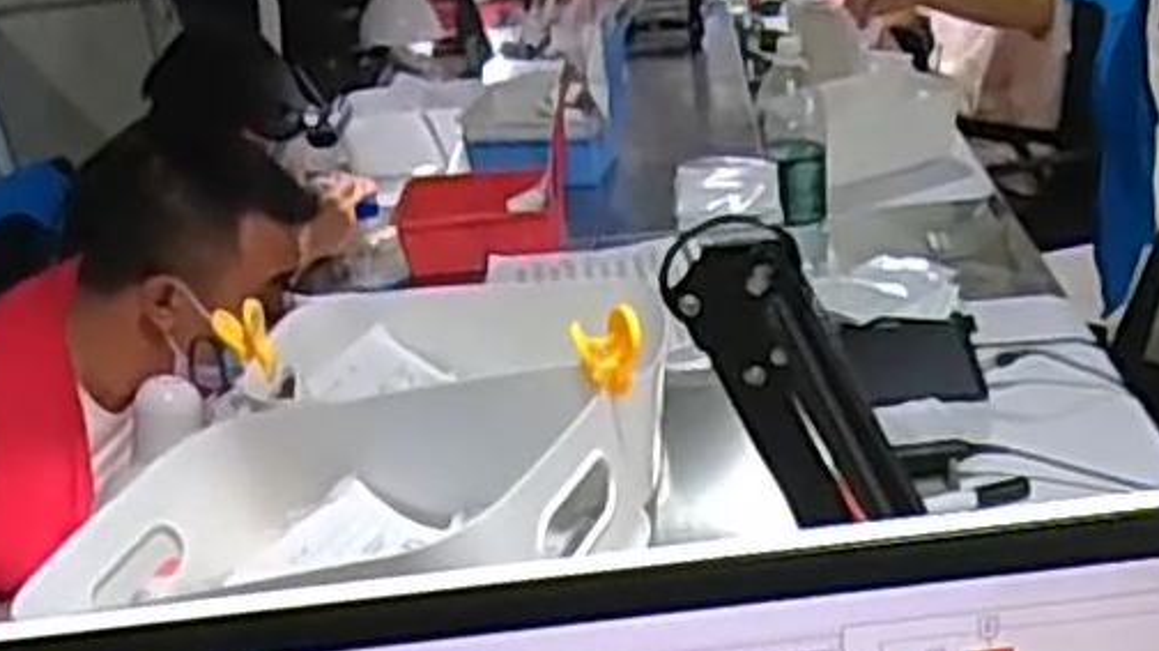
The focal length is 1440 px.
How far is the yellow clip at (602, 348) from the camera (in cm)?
73.0
